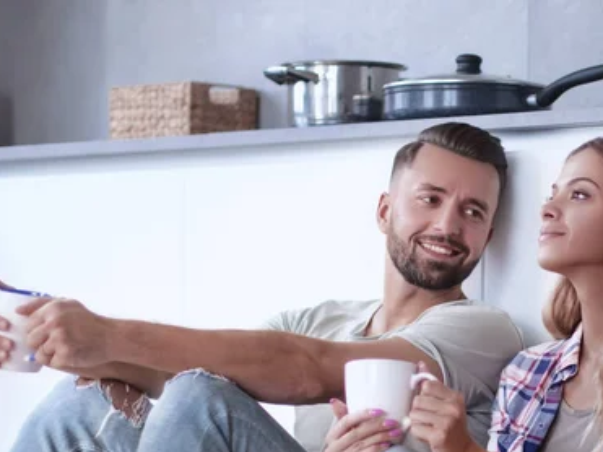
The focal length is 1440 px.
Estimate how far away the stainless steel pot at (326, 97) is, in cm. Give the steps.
Opposite edges: (265, 77), (406, 67)
Real span ~ 26.7 cm
Span in the image = sqrt((406 - 265)**2 + (77 - 67)**2) = 141 px
Distance from the camera = focal length * real span / span in the image = 1440 * 26.7 / 141 = 272.7 cm
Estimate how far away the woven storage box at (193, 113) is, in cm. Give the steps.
Opposite edges: (108, 112), (260, 102)
Real span ~ 32.7 cm
Span in the image = sqrt((260 - 108)**2 + (112 - 102)**2) = 152 px
Distance from the camera = focal length * real span / span in the image = 1440 * 32.7 / 152 = 309.8 cm
